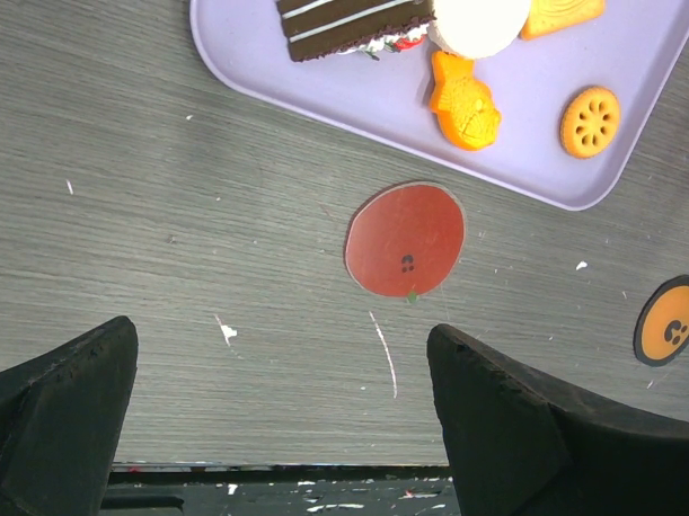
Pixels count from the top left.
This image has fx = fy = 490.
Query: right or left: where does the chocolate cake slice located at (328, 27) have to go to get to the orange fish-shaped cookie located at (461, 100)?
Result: Right.
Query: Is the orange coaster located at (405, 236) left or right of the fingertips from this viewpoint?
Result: Right.
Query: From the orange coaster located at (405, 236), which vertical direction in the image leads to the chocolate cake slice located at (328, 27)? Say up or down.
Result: Up.
